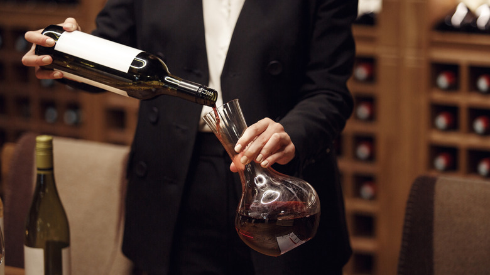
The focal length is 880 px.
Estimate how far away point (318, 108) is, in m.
1.59
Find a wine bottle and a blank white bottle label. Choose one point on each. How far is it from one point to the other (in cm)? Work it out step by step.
Wine bottle: at (118, 68), depth ≈ 137.3 cm
Blank white bottle label: at (97, 50), depth ≈ 136.0 cm
Difference across the image ≈ 4.1 cm
Depth difference = 137.3 - 136.0 = 1.3 cm
Total distance = √(difference across the image² + depth difference²) = √(4.1² + 1.3²) = 4.3 cm
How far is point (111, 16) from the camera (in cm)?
173.2
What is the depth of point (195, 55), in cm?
166.1
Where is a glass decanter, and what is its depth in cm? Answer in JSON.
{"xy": [266, 193], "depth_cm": 129.6}
